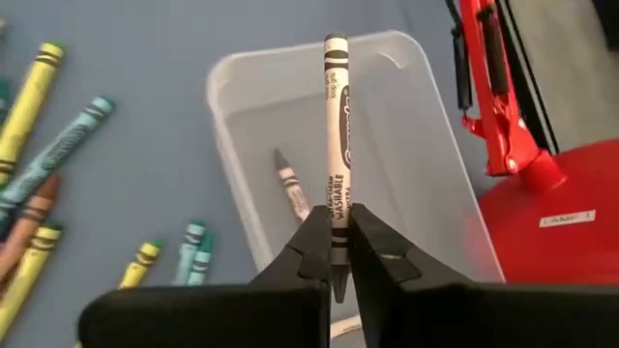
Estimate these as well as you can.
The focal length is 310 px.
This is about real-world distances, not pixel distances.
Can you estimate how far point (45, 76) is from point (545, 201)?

That's roughly 0.305 m.

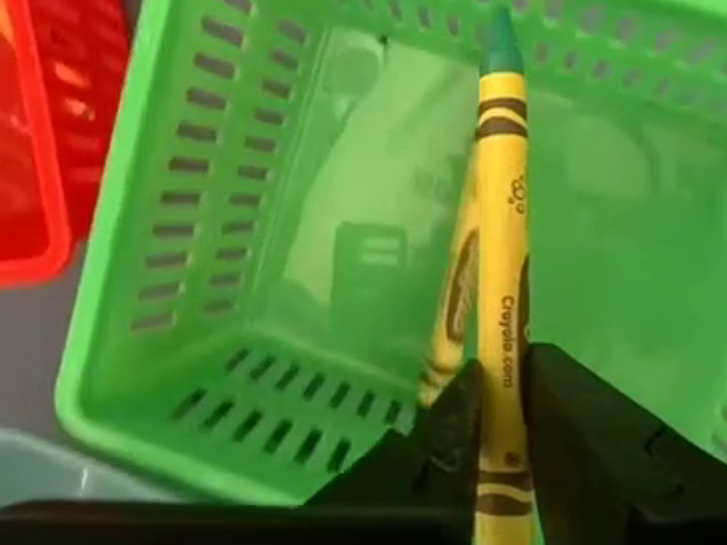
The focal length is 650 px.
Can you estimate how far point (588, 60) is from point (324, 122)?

That's roughly 0.068 m.

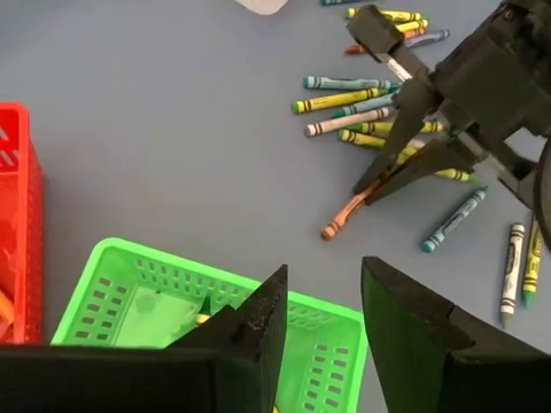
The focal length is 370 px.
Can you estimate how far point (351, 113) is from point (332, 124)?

That's roughly 0.025 m.

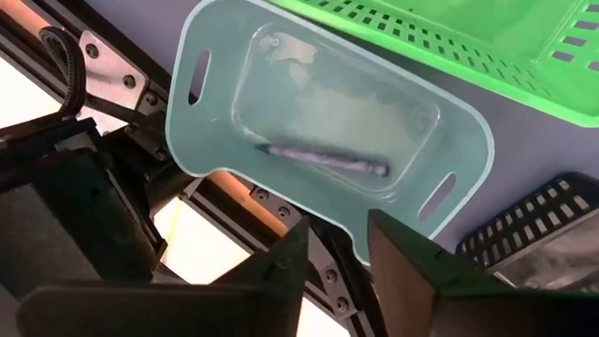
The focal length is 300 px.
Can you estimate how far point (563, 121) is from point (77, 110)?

That's roughly 0.283 m.

